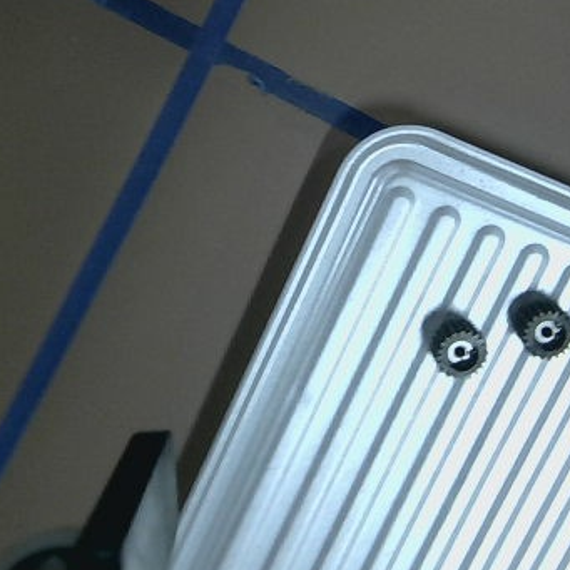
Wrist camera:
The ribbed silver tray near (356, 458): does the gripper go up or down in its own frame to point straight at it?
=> down
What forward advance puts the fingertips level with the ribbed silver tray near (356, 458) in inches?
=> 6.0 in
